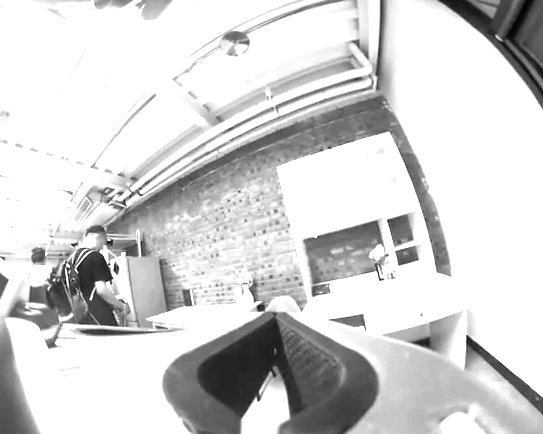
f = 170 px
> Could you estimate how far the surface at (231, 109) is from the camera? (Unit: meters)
approximately 2.02 meters
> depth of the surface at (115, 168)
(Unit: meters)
approximately 2.28 meters
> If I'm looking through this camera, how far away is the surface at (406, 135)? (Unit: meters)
approximately 1.48 meters
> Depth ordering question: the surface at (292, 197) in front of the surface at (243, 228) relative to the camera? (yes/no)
yes
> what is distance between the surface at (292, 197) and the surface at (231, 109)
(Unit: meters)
approximately 1.47 meters
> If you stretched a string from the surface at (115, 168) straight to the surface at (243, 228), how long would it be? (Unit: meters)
approximately 2.44 meters
